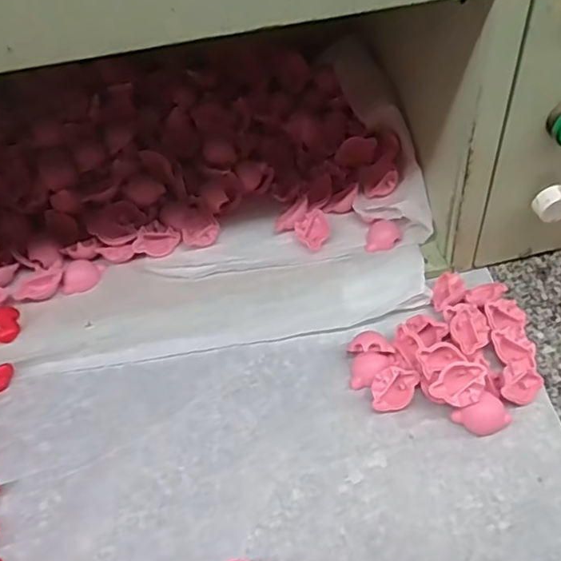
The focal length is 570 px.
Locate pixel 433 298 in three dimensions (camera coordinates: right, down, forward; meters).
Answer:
(0.121, 0.014, 0.437)

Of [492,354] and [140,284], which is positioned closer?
[492,354]

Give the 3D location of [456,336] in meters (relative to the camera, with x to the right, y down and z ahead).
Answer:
(0.127, 0.041, 0.398)

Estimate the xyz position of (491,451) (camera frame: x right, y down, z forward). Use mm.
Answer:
(141, 114, 362)

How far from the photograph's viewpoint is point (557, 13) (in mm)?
297

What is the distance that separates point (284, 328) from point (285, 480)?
0.116 metres

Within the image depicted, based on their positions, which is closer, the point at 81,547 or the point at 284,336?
the point at 81,547

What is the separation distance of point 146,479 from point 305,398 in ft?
0.391

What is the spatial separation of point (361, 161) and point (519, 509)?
31.1cm

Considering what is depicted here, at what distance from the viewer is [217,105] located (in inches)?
21.31

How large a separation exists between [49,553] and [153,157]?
0.315 metres

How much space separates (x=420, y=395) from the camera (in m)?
0.391

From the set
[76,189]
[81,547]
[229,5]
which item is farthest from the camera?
[76,189]

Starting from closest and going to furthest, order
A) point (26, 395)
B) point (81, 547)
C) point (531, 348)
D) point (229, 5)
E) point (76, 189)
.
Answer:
point (229, 5) < point (81, 547) < point (531, 348) < point (26, 395) < point (76, 189)

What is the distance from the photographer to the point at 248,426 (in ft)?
1.292

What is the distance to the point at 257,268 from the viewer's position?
46.0 centimetres

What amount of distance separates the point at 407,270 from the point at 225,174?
181 mm

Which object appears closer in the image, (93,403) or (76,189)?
(93,403)

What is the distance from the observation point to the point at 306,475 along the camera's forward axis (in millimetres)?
367

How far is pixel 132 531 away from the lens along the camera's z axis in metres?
0.360

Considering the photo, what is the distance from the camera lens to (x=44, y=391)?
43.3 cm

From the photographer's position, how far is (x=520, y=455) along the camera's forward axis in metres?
0.359

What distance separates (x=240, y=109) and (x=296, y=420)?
298 mm
